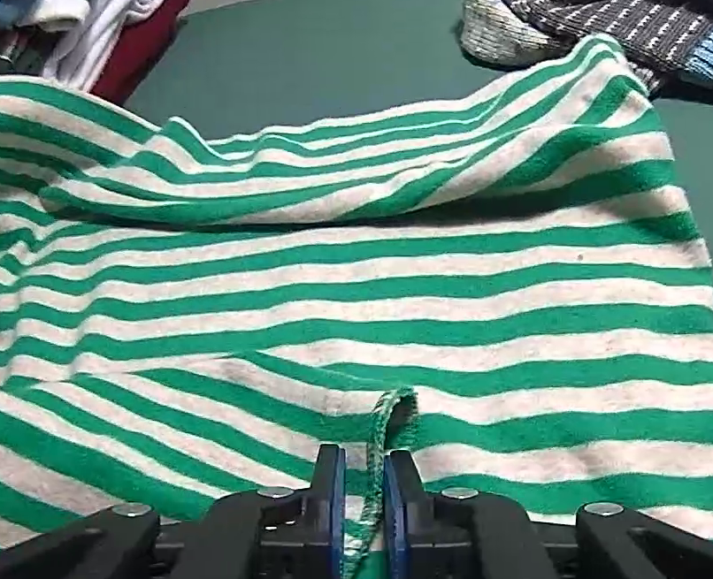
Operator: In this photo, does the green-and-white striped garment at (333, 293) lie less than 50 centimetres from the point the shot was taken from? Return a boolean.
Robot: true
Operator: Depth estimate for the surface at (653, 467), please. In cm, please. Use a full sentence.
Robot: In this image, the depth of the surface at (653, 467) is roughly 14.6 centimetres.
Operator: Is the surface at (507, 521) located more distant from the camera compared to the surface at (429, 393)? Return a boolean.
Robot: false
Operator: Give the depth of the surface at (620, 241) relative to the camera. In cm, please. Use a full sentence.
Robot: The range from the camera to the surface at (620, 241) is 20.3 centimetres.
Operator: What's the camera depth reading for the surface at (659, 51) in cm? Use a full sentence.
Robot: In camera coordinates, the surface at (659, 51) has a depth of 25.1 centimetres.
